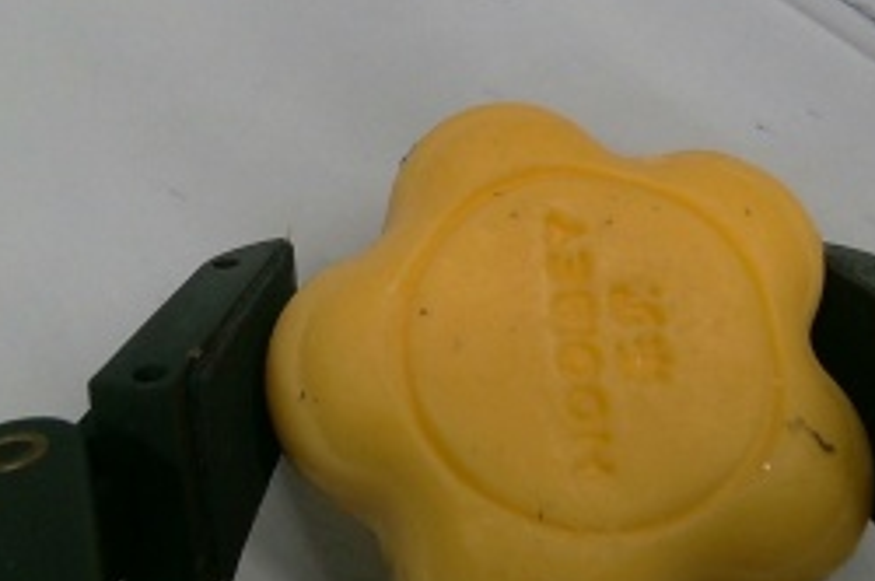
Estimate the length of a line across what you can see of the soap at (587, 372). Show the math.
Real span ~ 5.0 cm
Opposite edges: (329, 494), (819, 263)
Span in pixels = sqrt((819 - 329)**2 + (494 - 263)**2) = 542 px
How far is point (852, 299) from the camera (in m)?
0.08
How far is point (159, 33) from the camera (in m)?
0.13
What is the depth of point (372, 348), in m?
0.06
